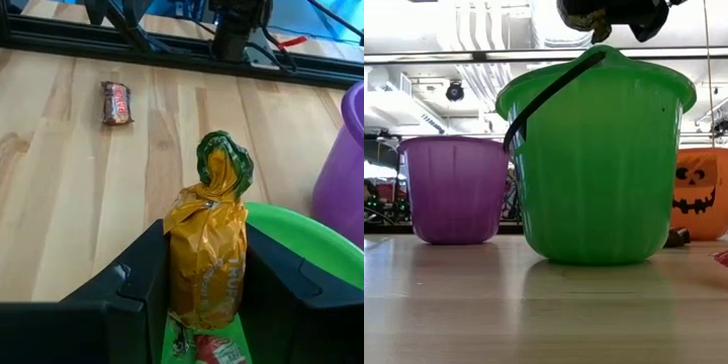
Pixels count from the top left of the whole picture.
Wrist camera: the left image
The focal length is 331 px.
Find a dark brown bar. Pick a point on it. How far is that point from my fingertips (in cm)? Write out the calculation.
Where the fingertips would meet: pixel (207, 236), depth ~ 10.9 cm
Dark brown bar: pixel (116, 101), depth ~ 42.1 cm
Forward = object depth - fingertip depth = 42.1 - 10.9 = 31.2 cm
Right of the fingertips ~ -8.5 cm
Down from the fingertips ~ -11.8 cm
Straight-line distance = sqrt(forward**2 + right**2 + down**2) = sqrt(31.2**2 + (-8.5)**2 + (-11.8)**2) = 34.4 cm
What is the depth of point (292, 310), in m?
0.062
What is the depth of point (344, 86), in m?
0.567
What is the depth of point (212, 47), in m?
0.543
